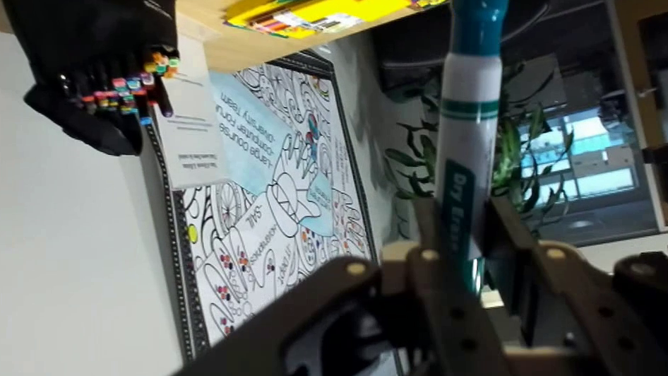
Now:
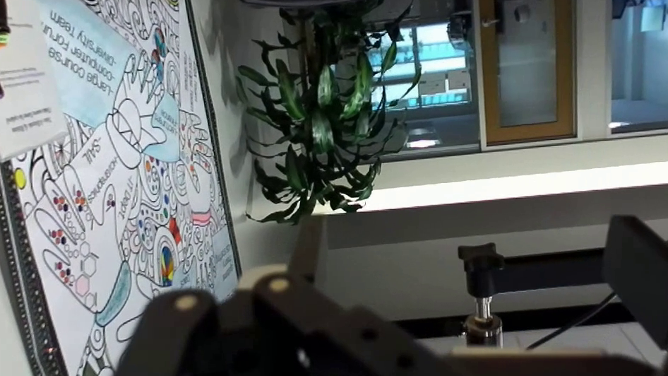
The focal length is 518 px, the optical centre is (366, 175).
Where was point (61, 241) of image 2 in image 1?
[226, 297]
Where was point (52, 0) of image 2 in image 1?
[223, 84]
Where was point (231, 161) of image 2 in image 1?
[383, 243]
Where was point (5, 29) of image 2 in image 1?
[175, 53]
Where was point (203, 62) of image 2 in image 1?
[352, 147]
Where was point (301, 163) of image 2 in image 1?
hidden
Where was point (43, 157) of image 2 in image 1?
[212, 217]
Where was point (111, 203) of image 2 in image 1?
[271, 267]
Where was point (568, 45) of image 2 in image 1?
out of view
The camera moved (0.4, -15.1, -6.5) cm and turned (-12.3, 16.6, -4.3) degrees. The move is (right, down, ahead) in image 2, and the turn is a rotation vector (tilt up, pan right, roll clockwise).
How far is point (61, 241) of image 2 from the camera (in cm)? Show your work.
Same point in image 1: (226, 297)
Lens distortion: small
Without the rotation = (226, 297) rotated by (12.3, -16.6, 4.3) degrees = (46, 173)
Parallax in y = 173 - 241 = -68 px
Pixels from centre = 173 - 175 = -2 px
Depth = (focal length * move down - pixels from centre * move ahead) / parallax = (518 * (-15.1) - (-2) * (-6.5)) / (-68) = (-7821.8 - 13) / (-68) = -7834.8 / (-68) = 115.2 cm
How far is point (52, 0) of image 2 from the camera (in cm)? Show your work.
Same point in image 1: (223, 84)
Lens distortion: small
Without the rotation = (223, 84) rotated by (12.3, -16.6, 4.3) degrees = (37, -80)
Parallax in y = -80 - 0 = -80 px
Pixels from centre = -80 - 175 = -255 px
Depth = (focal length * move down - pixels from centre * move ahead) / parallax = (518 * (-15.1) - (-255) * (-6.5)) / (-80) = (-7821.8 - 1657.5) / (-80) = -9479.3 / (-80) = 118.5 cm
